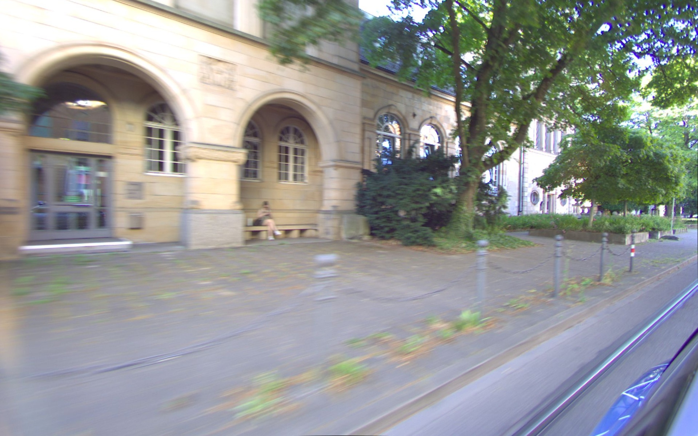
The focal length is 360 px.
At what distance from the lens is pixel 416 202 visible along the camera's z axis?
37.3 ft

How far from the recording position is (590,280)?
712cm

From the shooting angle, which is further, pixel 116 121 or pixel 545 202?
pixel 545 202

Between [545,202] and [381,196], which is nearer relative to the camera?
[381,196]

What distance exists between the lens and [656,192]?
57.1ft

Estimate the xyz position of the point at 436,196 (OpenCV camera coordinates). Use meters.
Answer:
(2.85, -0.51, 11.19)

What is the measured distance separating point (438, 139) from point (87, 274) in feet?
66.9

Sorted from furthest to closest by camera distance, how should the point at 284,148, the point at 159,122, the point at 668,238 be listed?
the point at 668,238, the point at 284,148, the point at 159,122

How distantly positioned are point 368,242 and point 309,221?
3.61 meters

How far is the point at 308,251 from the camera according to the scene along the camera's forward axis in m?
9.72

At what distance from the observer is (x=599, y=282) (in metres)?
7.07

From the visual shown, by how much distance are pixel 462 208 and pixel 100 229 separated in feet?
39.7

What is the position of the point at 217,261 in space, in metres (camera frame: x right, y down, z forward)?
(-2.79, 1.01, 7.96)

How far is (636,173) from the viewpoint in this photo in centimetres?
1722

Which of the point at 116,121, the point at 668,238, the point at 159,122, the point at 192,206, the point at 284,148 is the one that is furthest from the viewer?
the point at 668,238

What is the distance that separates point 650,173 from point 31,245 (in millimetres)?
23916

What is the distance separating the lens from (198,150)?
385 inches

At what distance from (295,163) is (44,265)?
9039 mm

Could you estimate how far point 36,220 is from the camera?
11.2m

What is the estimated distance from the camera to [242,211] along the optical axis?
35.0 ft

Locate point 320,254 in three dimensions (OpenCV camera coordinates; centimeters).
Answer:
(-61, 100, 934)

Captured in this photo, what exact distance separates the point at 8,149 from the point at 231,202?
4839 mm

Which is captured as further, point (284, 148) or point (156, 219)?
point (284, 148)
